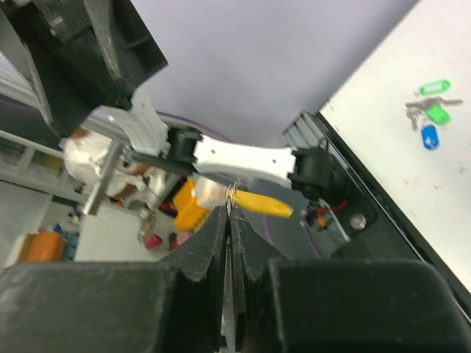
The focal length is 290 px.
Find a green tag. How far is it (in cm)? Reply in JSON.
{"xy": [438, 115], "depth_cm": 50.5}
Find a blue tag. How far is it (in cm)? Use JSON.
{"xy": [429, 132], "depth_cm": 50.9}
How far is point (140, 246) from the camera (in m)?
2.778
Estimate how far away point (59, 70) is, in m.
0.217
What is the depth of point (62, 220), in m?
2.849
